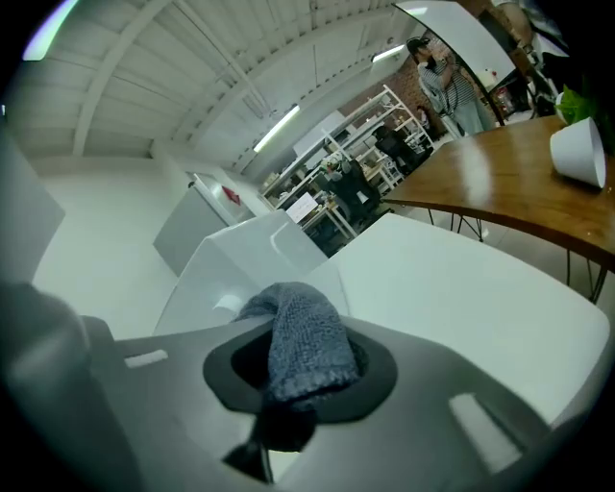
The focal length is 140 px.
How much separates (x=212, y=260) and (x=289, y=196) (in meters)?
3.06

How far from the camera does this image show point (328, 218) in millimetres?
2643

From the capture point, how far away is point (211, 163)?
5.926ft

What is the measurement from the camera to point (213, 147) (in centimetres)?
204.3

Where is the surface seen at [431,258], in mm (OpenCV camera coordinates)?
(246, 33, 231)

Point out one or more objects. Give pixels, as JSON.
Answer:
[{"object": "cloth", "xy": [305, 341]}]

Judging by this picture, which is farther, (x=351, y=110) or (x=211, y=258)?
(x=351, y=110)

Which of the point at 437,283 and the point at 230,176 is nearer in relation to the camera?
the point at 437,283

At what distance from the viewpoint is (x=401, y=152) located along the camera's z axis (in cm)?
160.6

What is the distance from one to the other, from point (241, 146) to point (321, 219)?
2302 mm

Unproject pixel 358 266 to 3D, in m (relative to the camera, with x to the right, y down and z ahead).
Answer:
(0.154, 0.072, 0.407)

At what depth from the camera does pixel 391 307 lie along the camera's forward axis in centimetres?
22.8

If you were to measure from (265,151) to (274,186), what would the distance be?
1054 millimetres

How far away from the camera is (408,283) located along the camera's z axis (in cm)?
23.4

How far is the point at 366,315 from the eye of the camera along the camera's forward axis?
258 millimetres

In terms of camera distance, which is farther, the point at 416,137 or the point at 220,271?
the point at 416,137

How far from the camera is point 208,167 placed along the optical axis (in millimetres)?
1632

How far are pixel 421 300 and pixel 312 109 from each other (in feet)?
13.04
